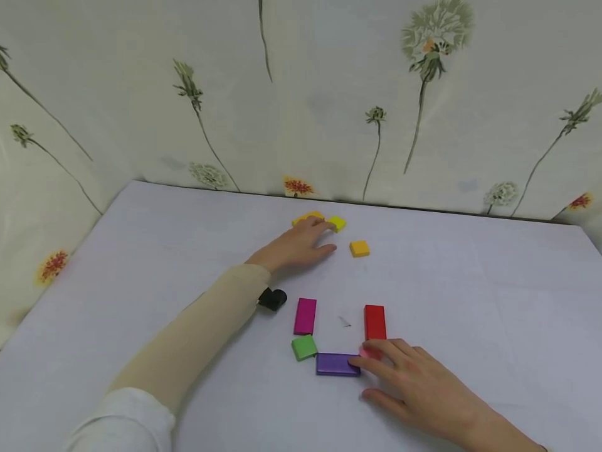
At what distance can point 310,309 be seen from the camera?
0.487 m

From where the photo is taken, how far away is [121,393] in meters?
0.290

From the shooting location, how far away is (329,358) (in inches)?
17.33

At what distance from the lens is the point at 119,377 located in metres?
0.326

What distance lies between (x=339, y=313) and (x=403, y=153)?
32.5 centimetres

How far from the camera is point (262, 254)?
47.9cm

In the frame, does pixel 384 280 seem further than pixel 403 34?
Yes

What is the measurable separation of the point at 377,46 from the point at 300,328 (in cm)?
45.6

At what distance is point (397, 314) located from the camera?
50.2cm

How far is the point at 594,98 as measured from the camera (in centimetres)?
44.1

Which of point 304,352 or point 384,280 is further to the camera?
point 384,280

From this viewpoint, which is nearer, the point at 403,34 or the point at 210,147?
the point at 403,34

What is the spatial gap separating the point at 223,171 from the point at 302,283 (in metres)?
0.295

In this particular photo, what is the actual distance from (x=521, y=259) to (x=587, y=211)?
24.4cm

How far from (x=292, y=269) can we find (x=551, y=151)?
516 millimetres

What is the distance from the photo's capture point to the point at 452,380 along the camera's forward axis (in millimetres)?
344

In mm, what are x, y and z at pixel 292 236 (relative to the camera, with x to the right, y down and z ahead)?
(-14, 19, 512)

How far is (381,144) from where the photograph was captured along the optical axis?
0.545m

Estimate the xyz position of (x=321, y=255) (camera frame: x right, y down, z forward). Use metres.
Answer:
(0.036, 0.057, 0.537)

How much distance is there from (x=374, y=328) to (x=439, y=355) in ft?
0.349

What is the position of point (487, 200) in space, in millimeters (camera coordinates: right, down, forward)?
(399, -61, 640)
